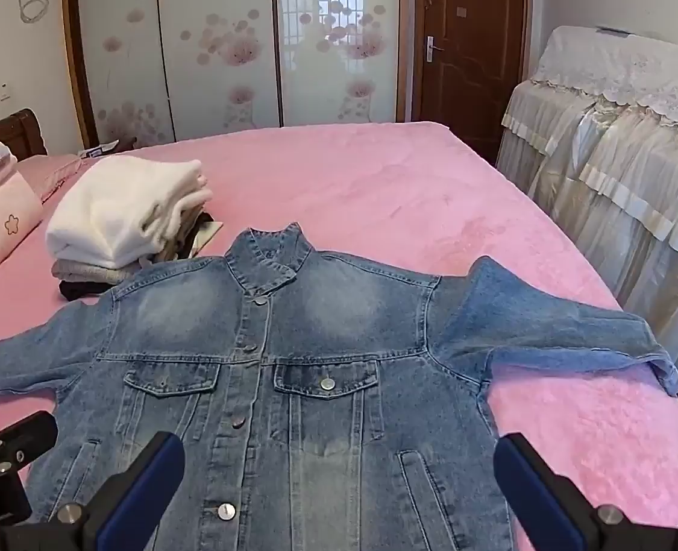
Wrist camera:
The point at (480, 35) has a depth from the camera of 2251 millimeters.
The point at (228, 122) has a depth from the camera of 2074 millimeters.
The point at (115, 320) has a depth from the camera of 499 millimeters.
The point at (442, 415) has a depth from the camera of 364 millimeters.
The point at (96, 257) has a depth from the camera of 560 millimeters.
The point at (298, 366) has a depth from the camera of 430 millimeters.
